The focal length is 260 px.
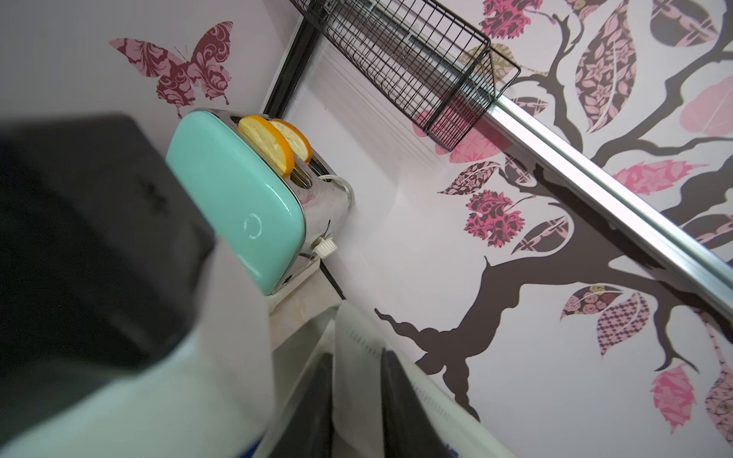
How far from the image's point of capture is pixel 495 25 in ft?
1.225

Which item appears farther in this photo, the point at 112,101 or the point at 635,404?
the point at 112,101

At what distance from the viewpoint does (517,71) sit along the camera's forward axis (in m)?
0.365

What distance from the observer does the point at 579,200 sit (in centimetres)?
34.8

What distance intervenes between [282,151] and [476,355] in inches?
17.31

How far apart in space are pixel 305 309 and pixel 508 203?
374mm

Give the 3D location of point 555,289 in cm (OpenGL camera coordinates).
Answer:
(28.8, -9.5, -37.3)

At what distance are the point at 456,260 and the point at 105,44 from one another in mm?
616

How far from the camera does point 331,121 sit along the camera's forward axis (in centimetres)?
55.8

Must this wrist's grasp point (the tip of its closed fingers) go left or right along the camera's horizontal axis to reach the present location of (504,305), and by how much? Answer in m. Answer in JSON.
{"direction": "right", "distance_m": 0.236}

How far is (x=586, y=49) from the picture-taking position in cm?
32.5

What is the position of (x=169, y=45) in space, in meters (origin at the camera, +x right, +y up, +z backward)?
(-0.302, 0.263, -0.413)

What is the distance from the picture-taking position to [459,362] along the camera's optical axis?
45.8 cm

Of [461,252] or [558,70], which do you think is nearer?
[558,70]

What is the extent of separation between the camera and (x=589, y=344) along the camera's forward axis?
358 millimetres

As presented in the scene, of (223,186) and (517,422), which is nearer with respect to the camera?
(223,186)

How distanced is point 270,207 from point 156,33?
0.326 meters

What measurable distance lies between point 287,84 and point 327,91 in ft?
0.310

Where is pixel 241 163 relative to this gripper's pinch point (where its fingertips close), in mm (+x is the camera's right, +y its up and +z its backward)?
(-149, 118, -235)

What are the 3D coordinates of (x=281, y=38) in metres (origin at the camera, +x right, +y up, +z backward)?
(-0.154, 0.343, -0.520)

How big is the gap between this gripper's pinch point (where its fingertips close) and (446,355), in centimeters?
44.6

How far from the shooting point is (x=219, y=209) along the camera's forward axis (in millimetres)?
358

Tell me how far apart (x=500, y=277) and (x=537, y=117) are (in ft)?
0.745

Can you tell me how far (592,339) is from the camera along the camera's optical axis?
14.02 inches

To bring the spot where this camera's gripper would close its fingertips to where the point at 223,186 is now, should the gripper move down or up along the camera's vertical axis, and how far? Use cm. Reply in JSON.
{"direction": "up", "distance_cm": 9.4}
